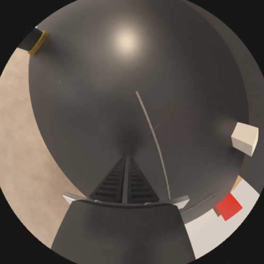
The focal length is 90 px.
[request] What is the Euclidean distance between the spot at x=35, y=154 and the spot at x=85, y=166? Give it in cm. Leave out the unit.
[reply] 35.9
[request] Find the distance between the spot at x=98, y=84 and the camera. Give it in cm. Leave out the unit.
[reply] 10.4
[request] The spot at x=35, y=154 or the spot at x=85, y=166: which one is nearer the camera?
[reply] spot at x=85, y=166
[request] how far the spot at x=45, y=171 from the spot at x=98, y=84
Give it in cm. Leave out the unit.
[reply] 44.0
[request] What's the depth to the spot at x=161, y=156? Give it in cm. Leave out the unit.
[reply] 12.7
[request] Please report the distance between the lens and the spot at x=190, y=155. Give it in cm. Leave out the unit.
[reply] 13.0
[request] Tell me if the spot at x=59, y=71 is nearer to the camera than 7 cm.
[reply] No.
